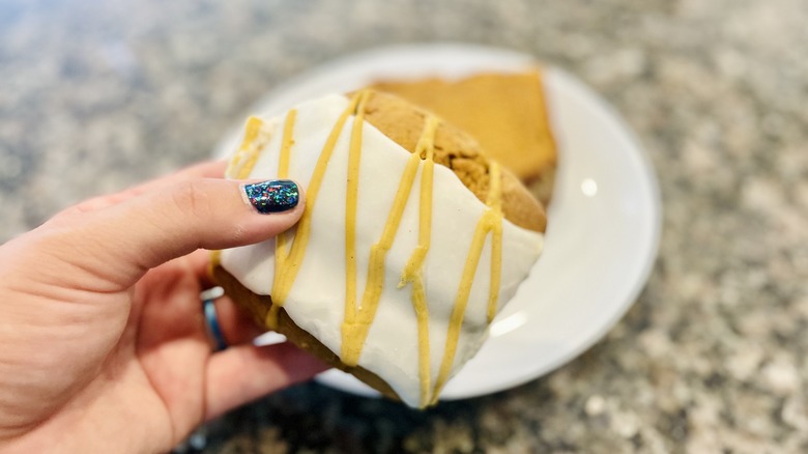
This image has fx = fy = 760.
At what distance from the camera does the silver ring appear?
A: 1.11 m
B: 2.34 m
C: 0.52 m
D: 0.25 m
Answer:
D
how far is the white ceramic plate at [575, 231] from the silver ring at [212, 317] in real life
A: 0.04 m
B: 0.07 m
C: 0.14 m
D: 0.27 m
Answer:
C
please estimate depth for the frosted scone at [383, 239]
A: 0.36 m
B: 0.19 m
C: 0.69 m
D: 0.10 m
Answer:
B
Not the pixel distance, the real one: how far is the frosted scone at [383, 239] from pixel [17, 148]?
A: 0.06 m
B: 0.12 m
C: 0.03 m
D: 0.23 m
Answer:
D
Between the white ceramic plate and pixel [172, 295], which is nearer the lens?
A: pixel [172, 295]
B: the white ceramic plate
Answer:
A
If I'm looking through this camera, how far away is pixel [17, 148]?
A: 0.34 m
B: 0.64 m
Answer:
A
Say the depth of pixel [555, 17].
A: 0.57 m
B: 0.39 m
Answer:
B
